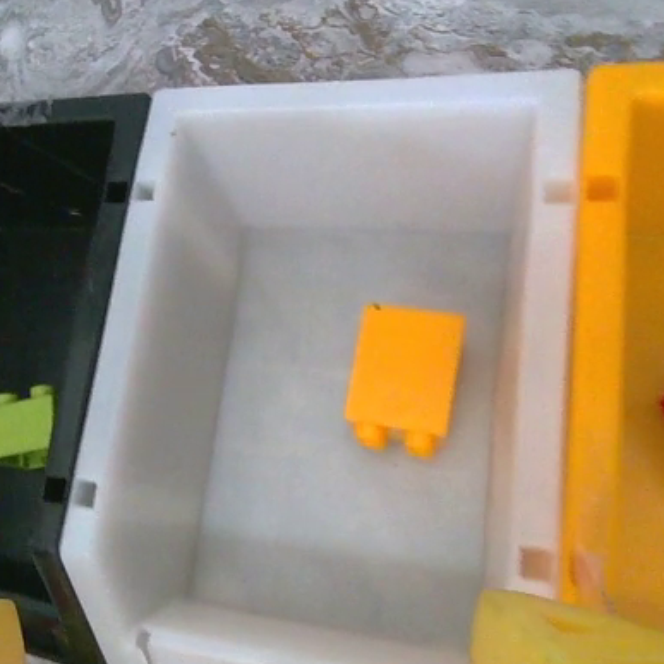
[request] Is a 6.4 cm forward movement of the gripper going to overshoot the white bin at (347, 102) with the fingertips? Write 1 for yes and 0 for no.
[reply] 0
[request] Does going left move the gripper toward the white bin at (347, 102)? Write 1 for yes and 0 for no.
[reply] 0
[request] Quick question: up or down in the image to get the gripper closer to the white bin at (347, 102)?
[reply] up
